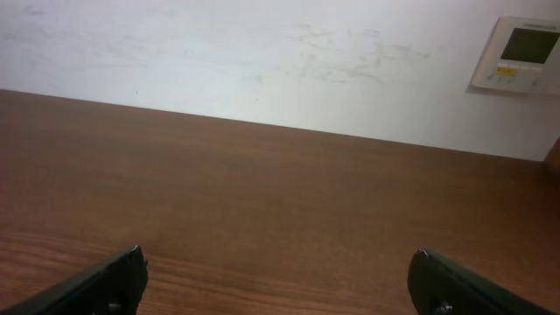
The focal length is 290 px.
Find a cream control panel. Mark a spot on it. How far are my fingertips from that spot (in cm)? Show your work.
Where the fingertips would meet: at (276, 260), depth ≈ 9.5 cm
Cream control panel: at (523, 53), depth ≈ 50.9 cm
Forward = object depth - fingertip depth = 50.9 - 9.5 = 41.4 cm
Right of the fingertips ≈ 44.6 cm
Down from the fingertips ≈ -22.1 cm
Straight-line distance = sqrt(forward^2 + right^2 + down^2) = sqrt(41.4^2 + 44.6^2 + (-22.1)^2) = 64.7 cm
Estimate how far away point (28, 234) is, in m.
0.303
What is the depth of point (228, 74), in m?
0.582
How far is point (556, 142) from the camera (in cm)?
58.7
